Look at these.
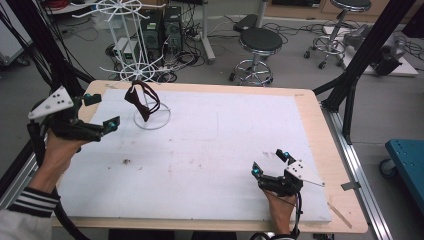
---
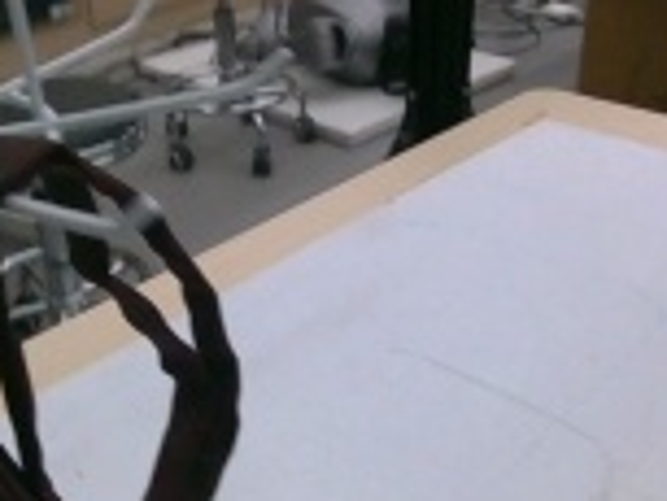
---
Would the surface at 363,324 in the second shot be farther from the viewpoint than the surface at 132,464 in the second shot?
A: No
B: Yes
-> B
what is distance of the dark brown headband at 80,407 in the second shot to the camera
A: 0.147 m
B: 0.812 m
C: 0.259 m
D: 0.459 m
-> D
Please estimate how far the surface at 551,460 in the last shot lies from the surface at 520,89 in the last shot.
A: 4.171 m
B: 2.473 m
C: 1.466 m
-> B
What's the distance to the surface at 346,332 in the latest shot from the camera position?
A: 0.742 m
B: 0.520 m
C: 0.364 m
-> B
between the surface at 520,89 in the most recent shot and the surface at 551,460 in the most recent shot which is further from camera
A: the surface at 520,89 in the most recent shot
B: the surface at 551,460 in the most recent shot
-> A
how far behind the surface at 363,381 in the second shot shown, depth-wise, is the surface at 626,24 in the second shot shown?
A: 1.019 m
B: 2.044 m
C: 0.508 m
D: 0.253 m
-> B
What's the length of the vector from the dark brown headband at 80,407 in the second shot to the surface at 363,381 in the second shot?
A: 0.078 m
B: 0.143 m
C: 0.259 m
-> B
